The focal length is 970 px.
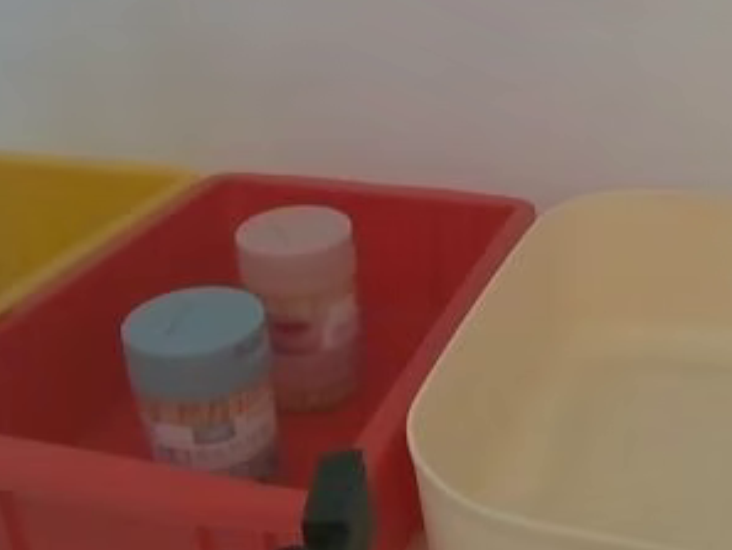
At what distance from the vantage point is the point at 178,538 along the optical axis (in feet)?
1.04

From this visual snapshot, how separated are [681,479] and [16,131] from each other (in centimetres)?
49.2

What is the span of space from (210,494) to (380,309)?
0.23 m

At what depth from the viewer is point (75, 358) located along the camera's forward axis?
17.07 inches

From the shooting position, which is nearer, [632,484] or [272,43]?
[632,484]

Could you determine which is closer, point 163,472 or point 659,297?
point 163,472

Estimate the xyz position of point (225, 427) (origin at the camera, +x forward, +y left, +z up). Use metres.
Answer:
(0.356, 0.048, -0.054)

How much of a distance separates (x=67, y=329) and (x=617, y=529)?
0.24m

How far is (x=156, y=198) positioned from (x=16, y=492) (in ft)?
0.70

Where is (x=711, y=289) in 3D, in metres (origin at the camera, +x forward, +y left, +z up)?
(0.457, -0.169, -0.008)

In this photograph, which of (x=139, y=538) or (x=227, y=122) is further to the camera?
(x=227, y=122)

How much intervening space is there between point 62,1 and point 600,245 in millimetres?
363

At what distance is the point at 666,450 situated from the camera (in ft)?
1.30

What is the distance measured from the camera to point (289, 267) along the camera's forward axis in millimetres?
413

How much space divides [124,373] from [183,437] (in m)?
0.12

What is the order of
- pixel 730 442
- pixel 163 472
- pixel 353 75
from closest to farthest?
1. pixel 163 472
2. pixel 730 442
3. pixel 353 75

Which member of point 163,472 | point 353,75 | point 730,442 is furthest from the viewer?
point 353,75

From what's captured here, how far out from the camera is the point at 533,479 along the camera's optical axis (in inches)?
15.28

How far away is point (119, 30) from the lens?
610 mm

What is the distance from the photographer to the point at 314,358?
0.43m

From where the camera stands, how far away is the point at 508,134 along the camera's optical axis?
0.55m

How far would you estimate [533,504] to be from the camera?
0.37m

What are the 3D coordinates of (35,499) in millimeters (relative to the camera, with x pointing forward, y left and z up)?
(334, 104, -72)
